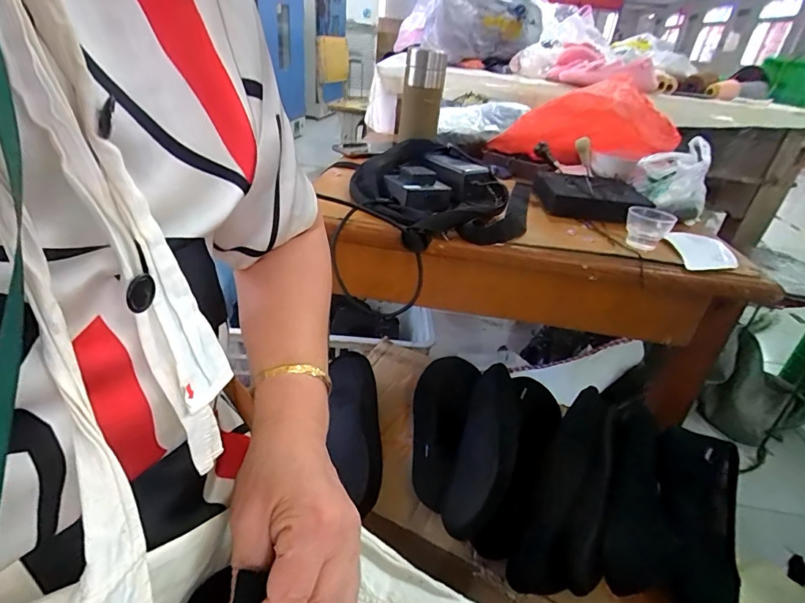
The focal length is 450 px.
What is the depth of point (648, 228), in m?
0.554
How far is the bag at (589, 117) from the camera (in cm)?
83.3
